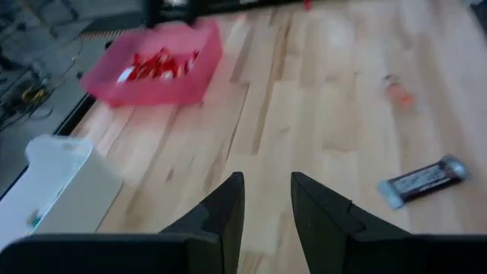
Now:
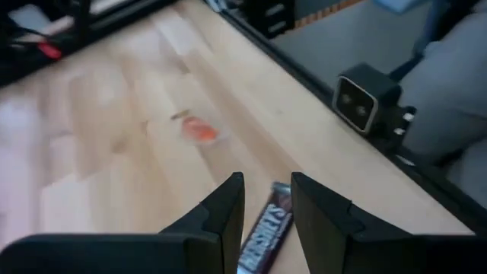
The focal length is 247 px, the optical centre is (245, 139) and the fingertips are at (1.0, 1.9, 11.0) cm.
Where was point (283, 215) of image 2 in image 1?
[443, 176]
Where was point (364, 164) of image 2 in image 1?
out of view
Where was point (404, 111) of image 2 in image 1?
out of view
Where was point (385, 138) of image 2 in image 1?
out of view
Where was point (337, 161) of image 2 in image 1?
out of view
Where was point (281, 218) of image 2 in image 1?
[440, 178]
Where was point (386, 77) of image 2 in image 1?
out of view
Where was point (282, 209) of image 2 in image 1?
[444, 173]
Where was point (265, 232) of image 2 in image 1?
[422, 177]
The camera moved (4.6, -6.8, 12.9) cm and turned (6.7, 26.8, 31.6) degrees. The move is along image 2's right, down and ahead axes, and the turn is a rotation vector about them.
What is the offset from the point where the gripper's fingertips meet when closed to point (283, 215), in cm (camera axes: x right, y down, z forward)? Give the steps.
In image 1: (443, 176)
Lens distortion: small
Without the rotation = (443, 176) rotated by (-6.7, -26.8, -31.6) degrees = (301, 134)
Parallax in y = 134 - 215 = -81 px
Pixels from centre = 134 - 139 = -5 px
Depth = (focal length · move down - pixels from centre · move ahead) / parallax = (247 · (-6.8) - (-5) · 12.9) / (-81) = (-1679.6 - (-64.5)) / (-81) = -1615.1 / (-81) = 19.9 cm
Right of the camera = (x - centre x) · depth / focal length = (283 - 245) · 19.9 / 247 = 3.1 cm
Down from the camera = (y - centre y) · depth / focal length = (215 - 139) · 19.9 / 247 = 6.1 cm
From the fingertips = (right, down, depth) - fingertips = (3.1, 6.1, 19.9) - (1.0, 1.9, 11.0) = (2.1, 4.2, 8.9) cm
Between the fingers? no
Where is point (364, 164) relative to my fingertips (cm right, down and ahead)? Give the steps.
In image 1: out of view, so can't triangulate
Depth ≈ 21.6 cm
Right of the camera = (x - centre x) · depth / focal length = (364 - 245) · 21.6 / 247 = 10.4 cm
Down from the camera = (y - centre y) · depth / focal length = (164 - 139) · 21.6 / 247 = 2.2 cm
From the fingertips = (right, down, depth) - fingertips = (10.4, 2.2, 21.6) - (1.0, 1.9, 11.0) = (9.4, 0.3, 10.6) cm
Between the fingers? no
